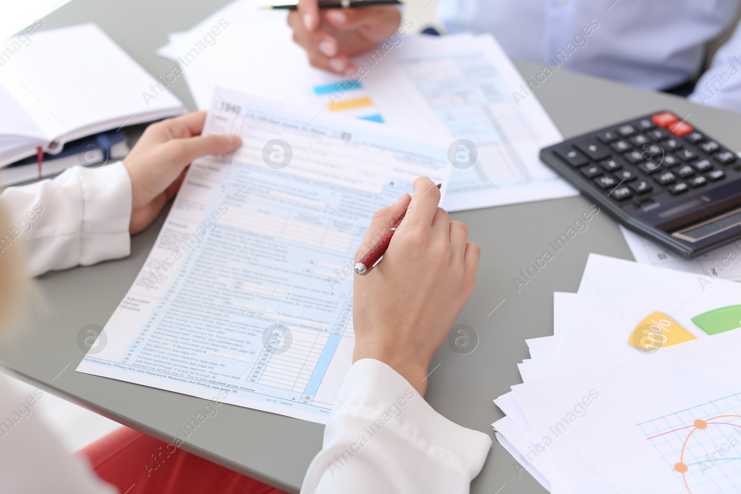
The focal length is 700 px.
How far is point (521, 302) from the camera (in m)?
0.581
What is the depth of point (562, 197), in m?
0.671
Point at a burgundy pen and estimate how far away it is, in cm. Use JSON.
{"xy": [379, 248], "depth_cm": 53.5}
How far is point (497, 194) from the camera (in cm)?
67.1
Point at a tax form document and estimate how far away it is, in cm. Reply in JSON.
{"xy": [261, 260], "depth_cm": 59.0}
